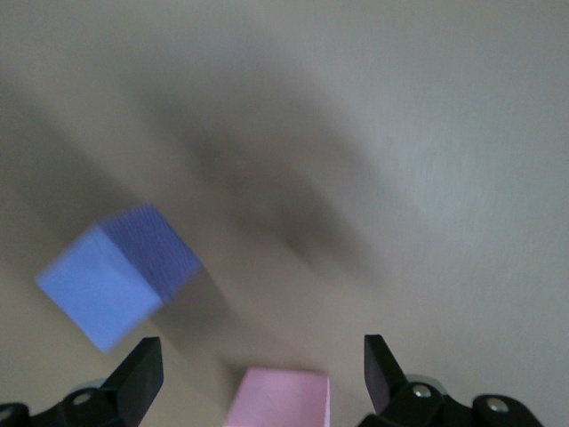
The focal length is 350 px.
How far forward, along the gripper's axis, is the purple block at 121,271 from the tips of the jaws (millimeters)? Approx. 38 mm.
How far forward, along the gripper's axis, is the pink block at 280,400 from the tips of the jaws (millimeters)? Approx. 60 mm.
What's the left-right separation from the fingertips to the purple block at 121,271 (millimeters)? Left 85 mm.
what's the side-to-side gap from the fingers to the pink block at 280,400
Give it in millimeters. Right 7 mm.
Seen from my wrist camera, is the purple block at 121,271 above or below my line, and how far (millimeters)? Up 23 mm.
To point directly at the pink block at 280,400, which way does the arm need to shift in the wrist camera view, upward or downward? Down.
